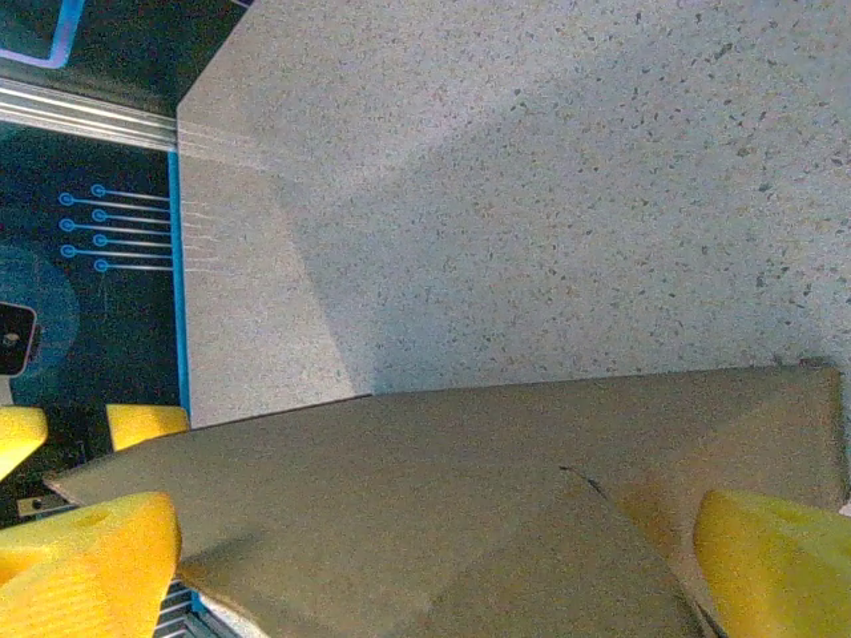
What's the distance between the gripper's fingertips and the cardboard at <299, 568> (centimetres)?
2.5 centimetres
